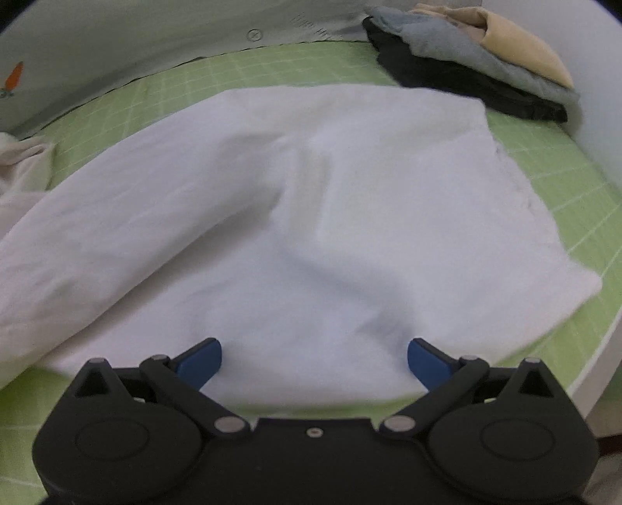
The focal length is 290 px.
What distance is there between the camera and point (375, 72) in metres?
0.311

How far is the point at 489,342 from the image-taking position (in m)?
0.137

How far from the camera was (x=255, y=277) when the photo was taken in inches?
6.09

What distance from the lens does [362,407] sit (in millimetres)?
124

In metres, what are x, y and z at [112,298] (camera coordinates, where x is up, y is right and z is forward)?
(-0.016, -0.114, 0.130)

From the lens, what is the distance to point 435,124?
22.8cm

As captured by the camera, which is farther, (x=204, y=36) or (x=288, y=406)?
(x=204, y=36)

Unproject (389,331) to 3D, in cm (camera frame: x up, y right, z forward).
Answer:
(-3.1, 3.6, 14.1)

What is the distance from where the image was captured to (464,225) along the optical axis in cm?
18.0

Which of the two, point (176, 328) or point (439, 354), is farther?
point (176, 328)

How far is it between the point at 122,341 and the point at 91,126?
0.310 meters

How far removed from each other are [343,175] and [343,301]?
0.302 ft

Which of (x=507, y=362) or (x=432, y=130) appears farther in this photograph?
(x=432, y=130)

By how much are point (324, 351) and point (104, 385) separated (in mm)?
99

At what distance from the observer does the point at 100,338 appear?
0.124 m

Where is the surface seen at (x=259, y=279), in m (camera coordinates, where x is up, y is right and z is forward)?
(-0.006, -0.032, 0.155)

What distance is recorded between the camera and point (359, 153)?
202mm

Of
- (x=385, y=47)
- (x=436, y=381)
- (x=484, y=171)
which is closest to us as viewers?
(x=436, y=381)

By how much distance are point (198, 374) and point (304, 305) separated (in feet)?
0.223

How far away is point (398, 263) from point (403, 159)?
9.5 cm

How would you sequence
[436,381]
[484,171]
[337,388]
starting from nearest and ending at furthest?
[436,381] → [337,388] → [484,171]

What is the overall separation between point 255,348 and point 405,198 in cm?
13.5

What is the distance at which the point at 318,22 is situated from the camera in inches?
14.68
